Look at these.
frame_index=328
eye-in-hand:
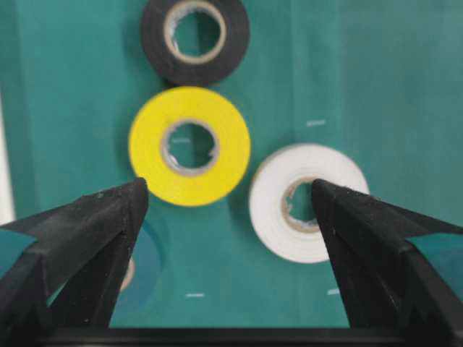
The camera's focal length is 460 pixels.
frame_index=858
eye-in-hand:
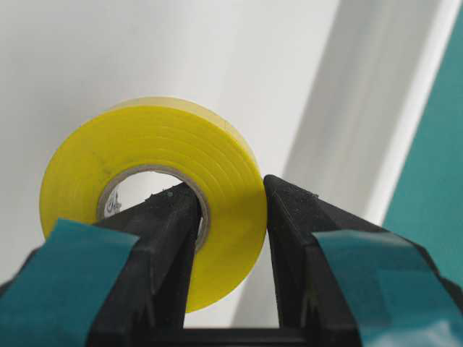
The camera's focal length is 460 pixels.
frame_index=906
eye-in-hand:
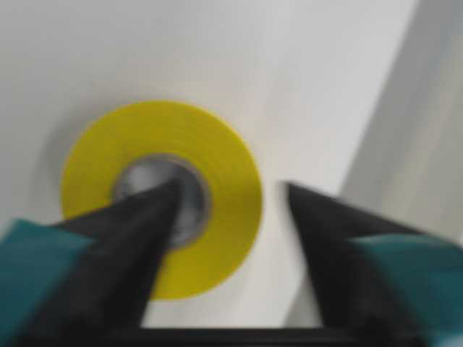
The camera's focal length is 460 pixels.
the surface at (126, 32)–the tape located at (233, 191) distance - 7.2cm
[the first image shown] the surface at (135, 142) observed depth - 29.0cm
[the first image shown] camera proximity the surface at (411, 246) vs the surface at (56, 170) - the surface at (411, 246)
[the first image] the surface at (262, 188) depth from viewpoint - 29.4cm
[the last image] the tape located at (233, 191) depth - 16.7cm
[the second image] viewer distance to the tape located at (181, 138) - 13.4cm
